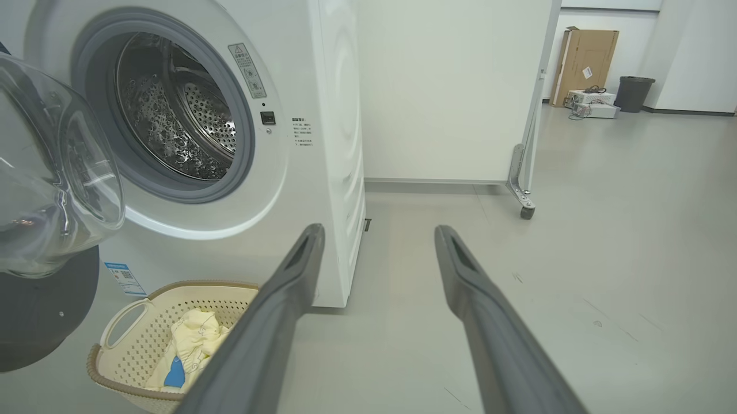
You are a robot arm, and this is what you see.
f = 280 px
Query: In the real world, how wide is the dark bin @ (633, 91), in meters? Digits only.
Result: 0.230
